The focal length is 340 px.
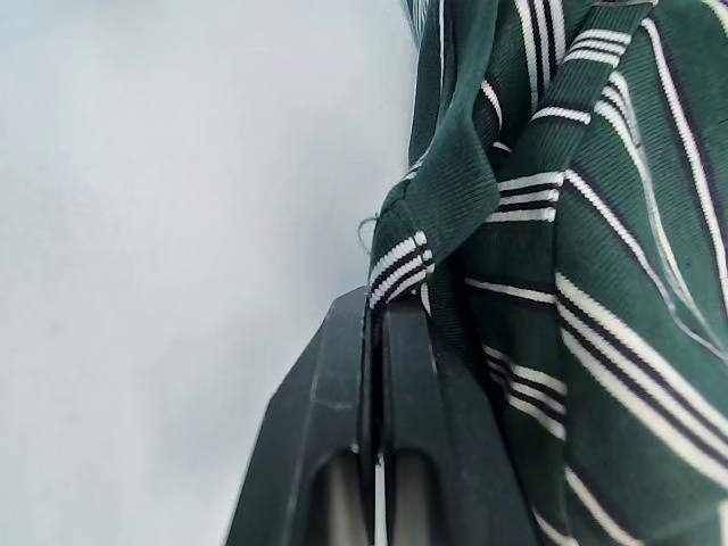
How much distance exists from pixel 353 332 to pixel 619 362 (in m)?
0.050

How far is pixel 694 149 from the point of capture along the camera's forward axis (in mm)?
108

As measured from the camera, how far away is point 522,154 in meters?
0.082

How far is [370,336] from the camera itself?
0.232 ft

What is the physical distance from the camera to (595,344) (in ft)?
0.220

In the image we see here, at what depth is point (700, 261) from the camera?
107 mm

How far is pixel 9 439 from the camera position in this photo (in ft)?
0.347

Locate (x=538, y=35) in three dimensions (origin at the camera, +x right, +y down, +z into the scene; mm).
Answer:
(47, -69, 94)

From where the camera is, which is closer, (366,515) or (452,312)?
(366,515)

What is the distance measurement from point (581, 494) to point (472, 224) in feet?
0.192

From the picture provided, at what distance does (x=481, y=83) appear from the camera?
0.306 feet

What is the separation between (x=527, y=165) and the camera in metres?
0.080

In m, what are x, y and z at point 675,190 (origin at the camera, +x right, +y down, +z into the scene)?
(0.095, -0.030, 0.106)

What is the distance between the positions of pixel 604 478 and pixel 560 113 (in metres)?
0.078

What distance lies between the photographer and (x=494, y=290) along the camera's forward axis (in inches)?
3.28

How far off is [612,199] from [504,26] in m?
0.056

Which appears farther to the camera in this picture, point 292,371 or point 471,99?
point 471,99

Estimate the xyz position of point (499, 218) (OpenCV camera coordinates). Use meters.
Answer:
(0.032, -0.016, 0.083)

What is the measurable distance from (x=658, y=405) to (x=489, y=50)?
92 millimetres

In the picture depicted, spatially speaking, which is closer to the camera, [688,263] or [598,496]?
[598,496]
